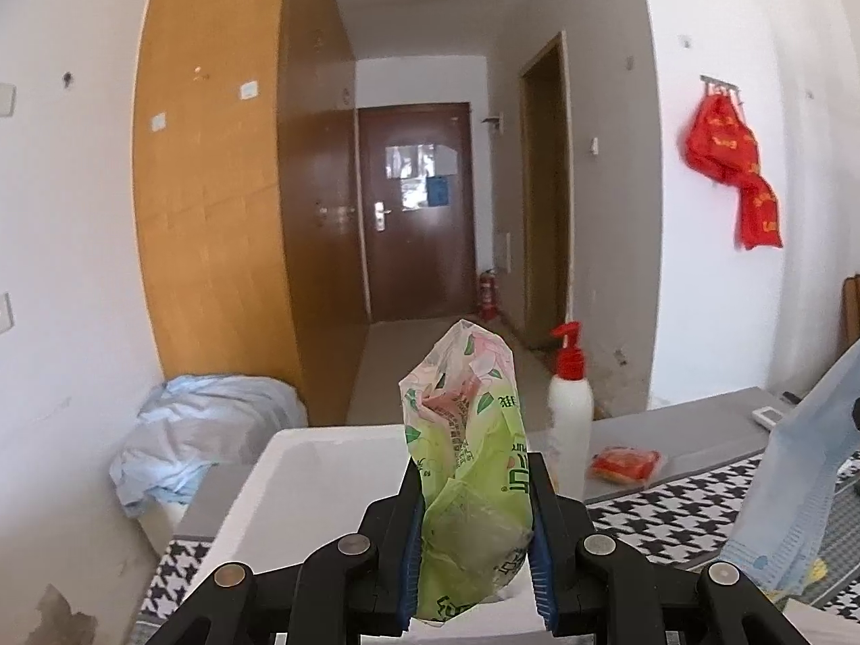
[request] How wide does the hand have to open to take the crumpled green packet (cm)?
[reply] 2.7 centimetres.
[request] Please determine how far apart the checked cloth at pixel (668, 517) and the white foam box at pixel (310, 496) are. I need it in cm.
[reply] 35.6 centimetres.
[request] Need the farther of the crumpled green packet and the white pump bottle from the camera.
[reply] The white pump bottle.
